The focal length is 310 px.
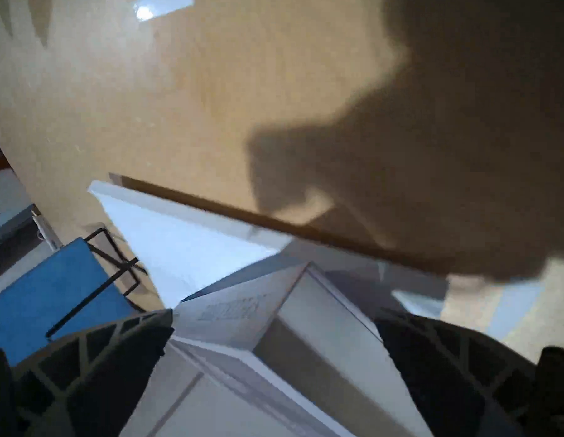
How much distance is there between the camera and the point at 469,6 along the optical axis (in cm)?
7.7

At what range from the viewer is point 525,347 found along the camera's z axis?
13.4 cm

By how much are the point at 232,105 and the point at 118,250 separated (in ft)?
1.191

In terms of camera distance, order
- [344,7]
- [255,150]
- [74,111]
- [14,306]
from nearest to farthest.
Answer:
[344,7]
[255,150]
[74,111]
[14,306]

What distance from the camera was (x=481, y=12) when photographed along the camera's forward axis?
7.6 cm

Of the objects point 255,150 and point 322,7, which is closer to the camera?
point 322,7

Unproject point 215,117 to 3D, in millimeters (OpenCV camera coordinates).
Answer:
(-35, -54, 160)

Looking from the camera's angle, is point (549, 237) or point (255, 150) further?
point (255, 150)

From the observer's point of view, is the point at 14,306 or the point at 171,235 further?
the point at 14,306

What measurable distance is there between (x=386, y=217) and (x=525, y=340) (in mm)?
97

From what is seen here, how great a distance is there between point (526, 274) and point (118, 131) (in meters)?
0.270

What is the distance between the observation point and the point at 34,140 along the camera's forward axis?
0.365 meters

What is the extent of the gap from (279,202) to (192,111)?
71 millimetres

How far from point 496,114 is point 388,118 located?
36mm

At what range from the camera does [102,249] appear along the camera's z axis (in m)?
0.477

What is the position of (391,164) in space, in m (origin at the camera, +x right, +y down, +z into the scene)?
(0.044, -0.022, 0.122)

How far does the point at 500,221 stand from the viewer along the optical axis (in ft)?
0.359

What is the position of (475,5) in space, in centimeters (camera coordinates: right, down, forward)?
(5.6, -6.2, 7.6)

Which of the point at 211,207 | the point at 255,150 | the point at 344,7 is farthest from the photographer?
the point at 211,207

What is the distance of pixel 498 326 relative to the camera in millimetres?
137

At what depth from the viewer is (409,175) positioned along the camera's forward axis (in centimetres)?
12.0

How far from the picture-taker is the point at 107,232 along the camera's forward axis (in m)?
0.405

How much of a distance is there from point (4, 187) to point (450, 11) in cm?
279.4
